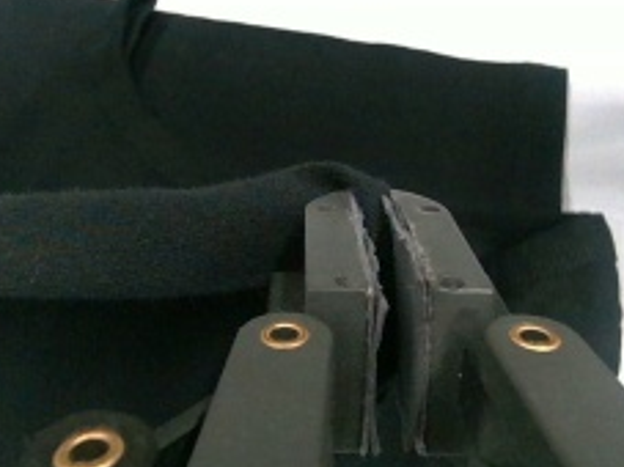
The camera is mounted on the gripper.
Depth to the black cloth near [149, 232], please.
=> 5.4 in
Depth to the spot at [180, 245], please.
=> 5.4 in
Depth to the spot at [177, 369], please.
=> 8.1 in
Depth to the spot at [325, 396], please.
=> 2.5 in
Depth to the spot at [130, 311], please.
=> 8.4 in
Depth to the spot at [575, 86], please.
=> 10.5 in
